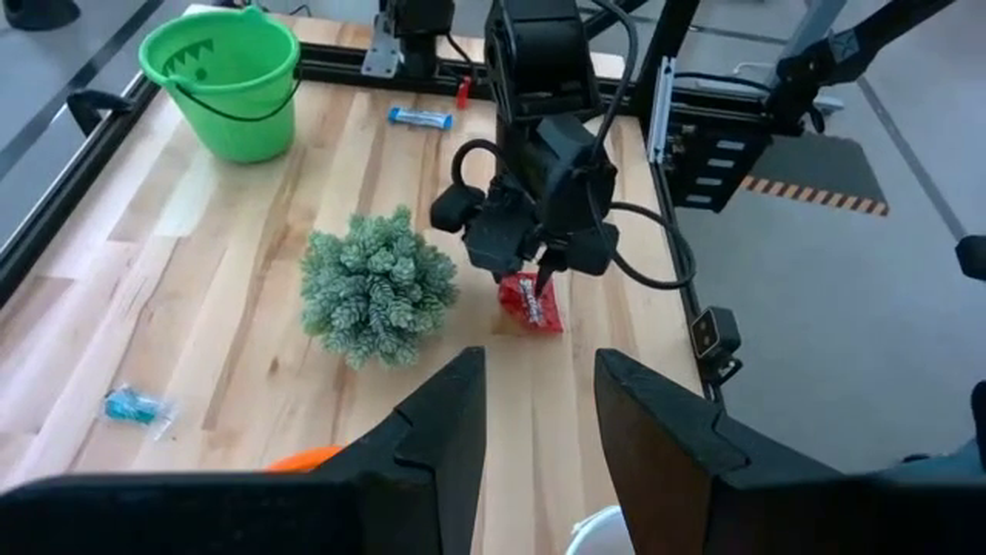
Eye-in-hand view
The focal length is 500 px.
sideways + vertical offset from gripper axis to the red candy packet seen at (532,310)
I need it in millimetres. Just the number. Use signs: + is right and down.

[27, 162]

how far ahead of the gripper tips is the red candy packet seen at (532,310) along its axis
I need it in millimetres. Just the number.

410

